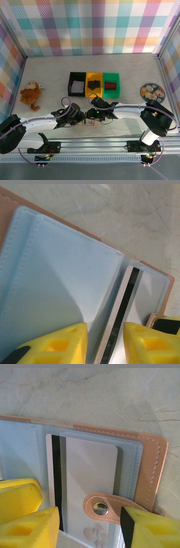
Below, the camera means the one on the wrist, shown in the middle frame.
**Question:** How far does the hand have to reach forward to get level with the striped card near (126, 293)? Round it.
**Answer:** 2 centimetres.

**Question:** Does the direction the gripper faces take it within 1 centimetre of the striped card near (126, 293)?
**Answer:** nope

